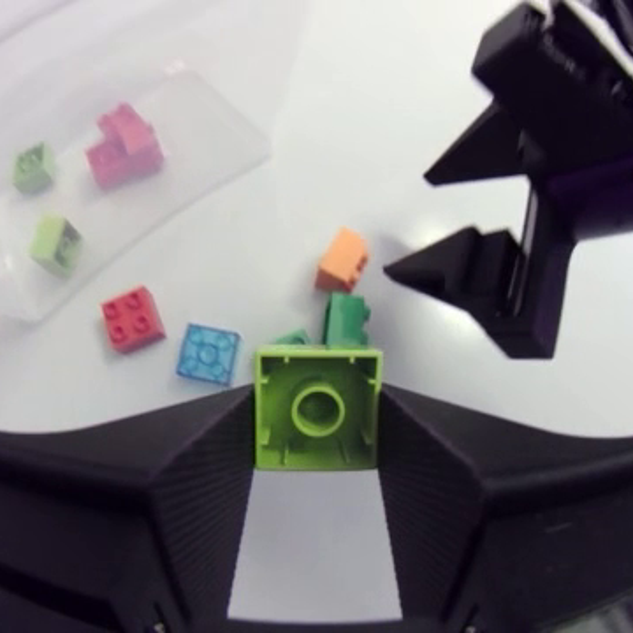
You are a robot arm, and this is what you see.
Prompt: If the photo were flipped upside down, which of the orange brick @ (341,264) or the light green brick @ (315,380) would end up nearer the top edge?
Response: The light green brick

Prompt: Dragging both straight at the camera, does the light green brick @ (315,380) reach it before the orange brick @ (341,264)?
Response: Yes

